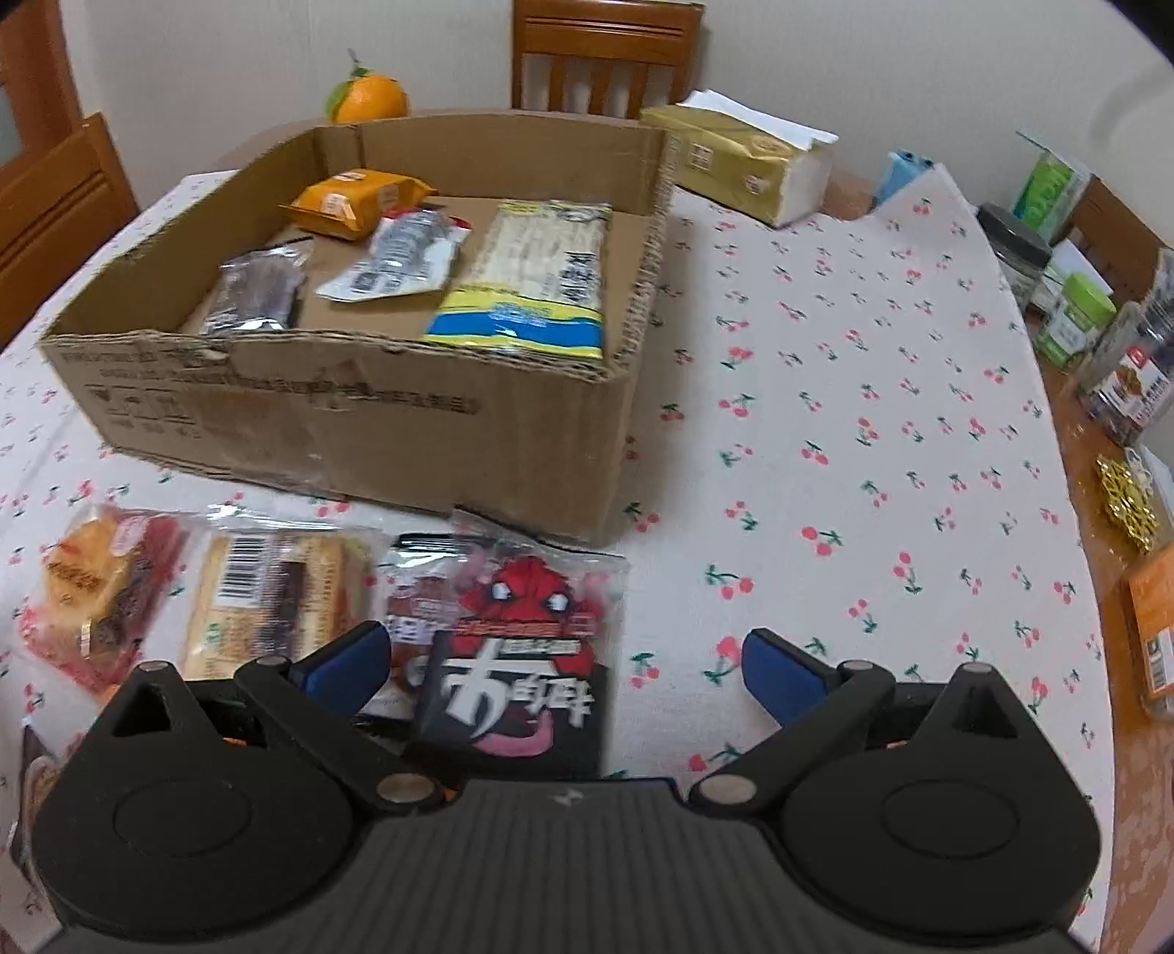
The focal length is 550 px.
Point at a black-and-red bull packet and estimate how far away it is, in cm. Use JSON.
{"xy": [515, 700], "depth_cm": 13.8}
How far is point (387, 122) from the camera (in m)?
0.28
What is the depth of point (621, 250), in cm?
28.1
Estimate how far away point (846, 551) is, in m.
0.19
